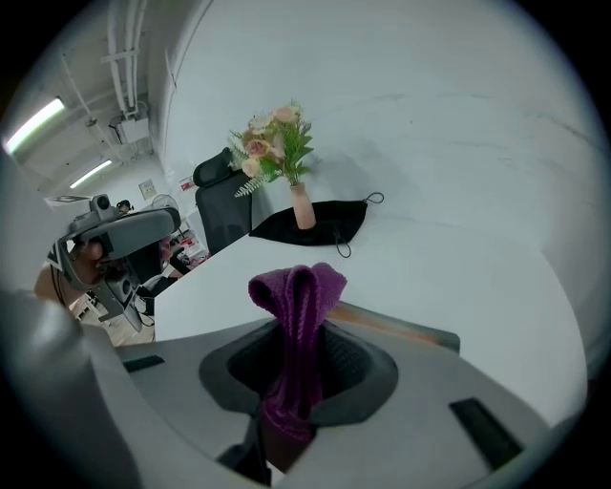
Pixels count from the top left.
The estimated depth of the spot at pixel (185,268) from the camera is 77.0 centimeters.
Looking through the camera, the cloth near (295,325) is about 8.5 centimeters away.
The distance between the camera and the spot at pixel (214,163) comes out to 68.0 centimeters.
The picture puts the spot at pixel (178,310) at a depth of 24.2 centimeters.
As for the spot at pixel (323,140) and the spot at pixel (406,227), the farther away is the spot at pixel (323,140).
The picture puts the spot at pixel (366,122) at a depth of 27.7 centimeters.
